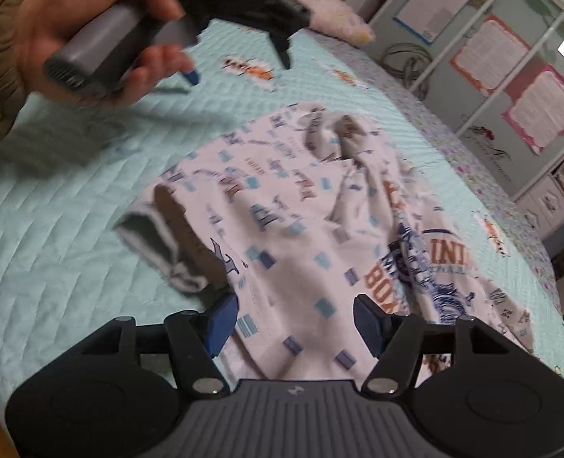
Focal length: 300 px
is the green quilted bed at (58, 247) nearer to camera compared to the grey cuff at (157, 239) yes
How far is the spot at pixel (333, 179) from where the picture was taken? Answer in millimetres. The depth is 315mm.
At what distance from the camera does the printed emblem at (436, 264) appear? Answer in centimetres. 30.5cm or so.
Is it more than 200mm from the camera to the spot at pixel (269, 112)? yes
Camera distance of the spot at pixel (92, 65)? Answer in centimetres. Around 10.9cm.
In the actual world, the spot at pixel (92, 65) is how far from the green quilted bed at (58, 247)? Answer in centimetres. Close to 10.7cm.
